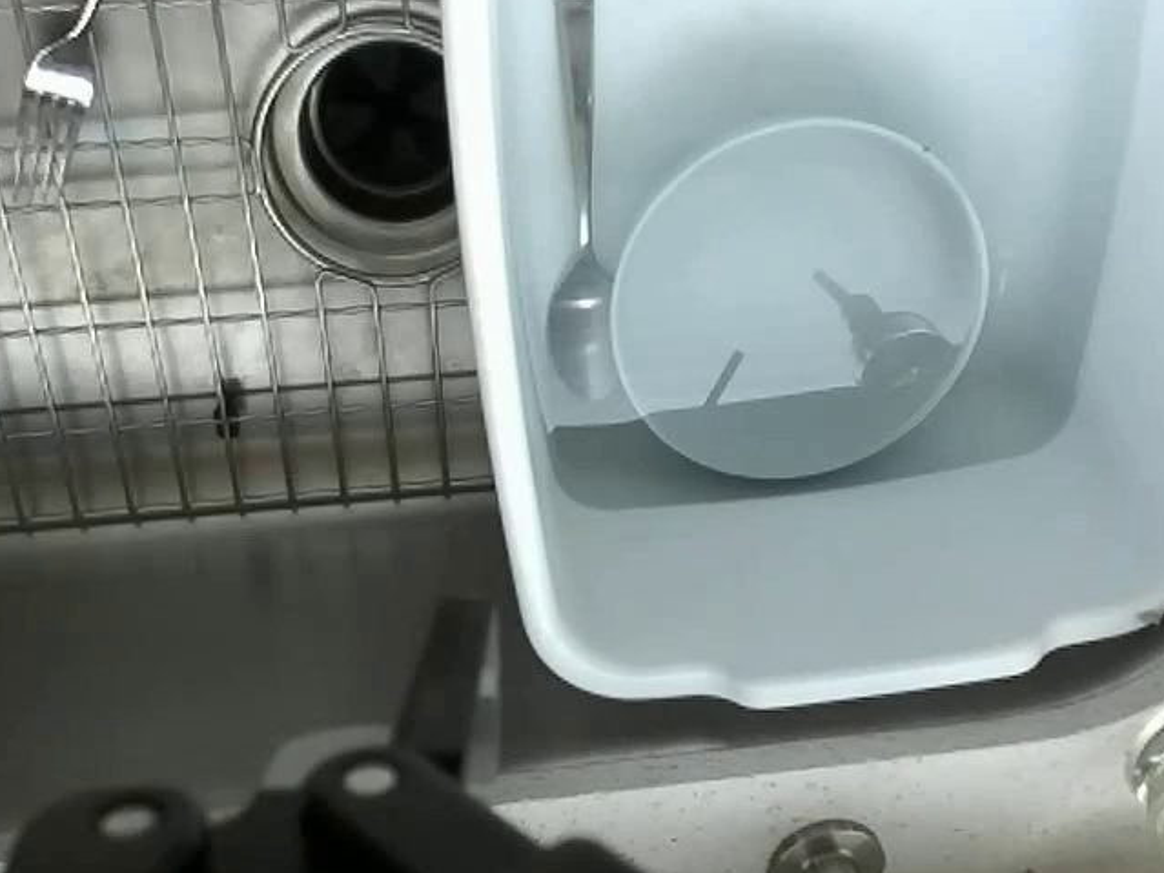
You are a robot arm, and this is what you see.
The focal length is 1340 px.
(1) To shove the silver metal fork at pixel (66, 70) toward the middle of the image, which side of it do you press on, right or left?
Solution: Left
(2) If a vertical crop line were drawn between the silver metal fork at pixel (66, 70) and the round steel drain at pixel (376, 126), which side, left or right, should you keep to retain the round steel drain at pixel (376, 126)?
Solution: Right
